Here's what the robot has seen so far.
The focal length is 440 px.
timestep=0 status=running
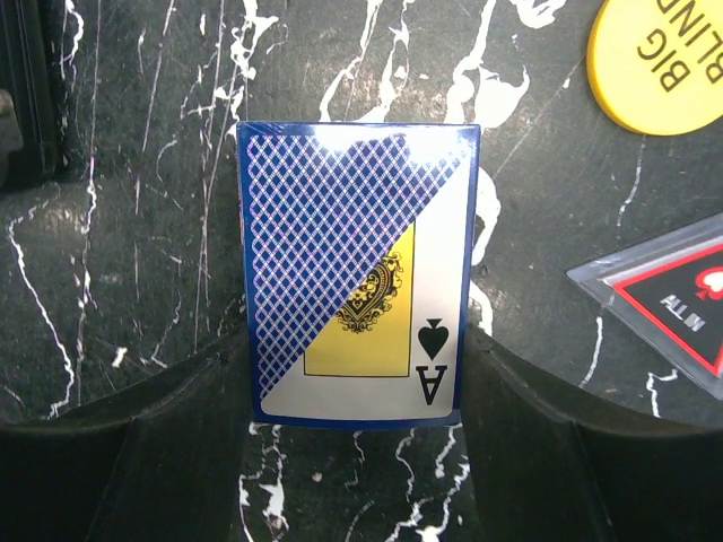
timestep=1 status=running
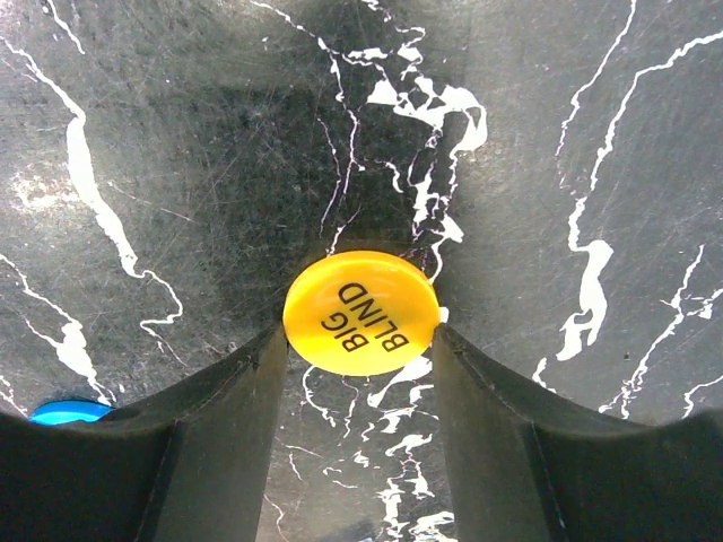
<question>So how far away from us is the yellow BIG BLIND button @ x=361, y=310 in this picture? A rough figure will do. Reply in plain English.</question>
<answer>It's about 14 centimeters away.</answer>
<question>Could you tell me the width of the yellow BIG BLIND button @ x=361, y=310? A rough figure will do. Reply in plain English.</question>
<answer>It's about 5 centimeters across.</answer>
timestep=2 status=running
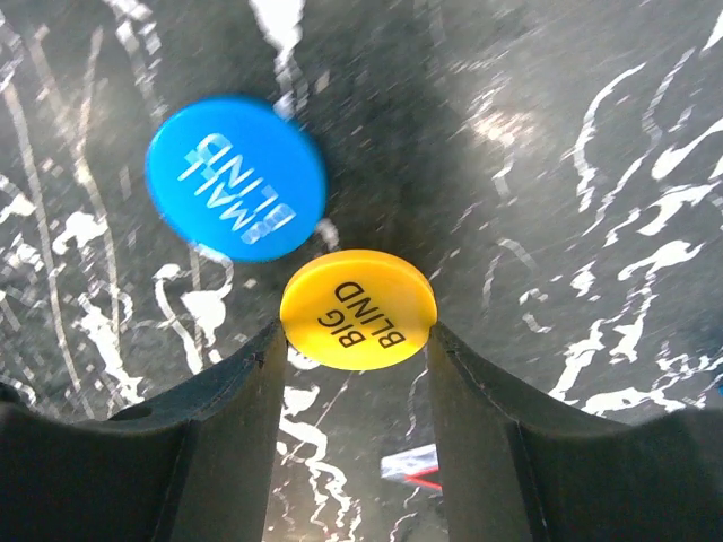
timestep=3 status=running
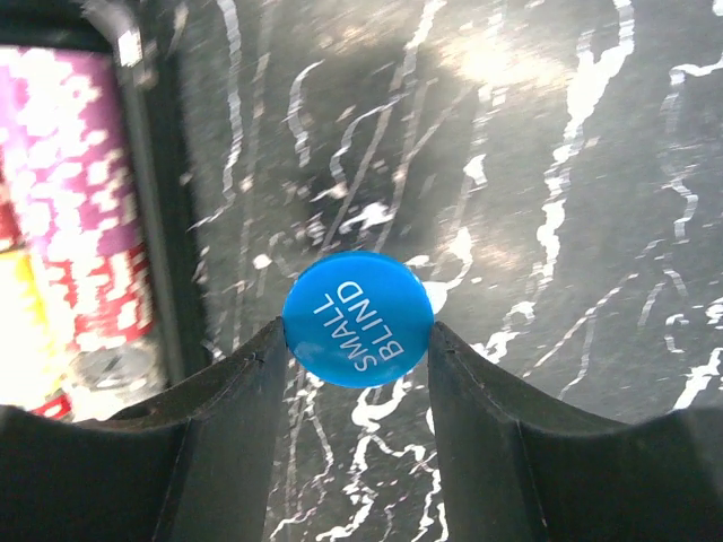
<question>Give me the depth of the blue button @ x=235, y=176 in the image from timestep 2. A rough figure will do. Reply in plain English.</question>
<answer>Its depth is about 12 centimeters.</answer>
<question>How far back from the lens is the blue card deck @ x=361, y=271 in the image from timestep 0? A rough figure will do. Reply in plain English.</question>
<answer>Roughly 12 centimeters.</answer>
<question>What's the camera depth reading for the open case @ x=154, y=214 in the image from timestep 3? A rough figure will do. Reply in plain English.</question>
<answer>It's 16 centimeters away.</answer>
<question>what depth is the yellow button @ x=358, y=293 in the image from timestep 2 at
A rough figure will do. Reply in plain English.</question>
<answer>13 centimeters.</answer>
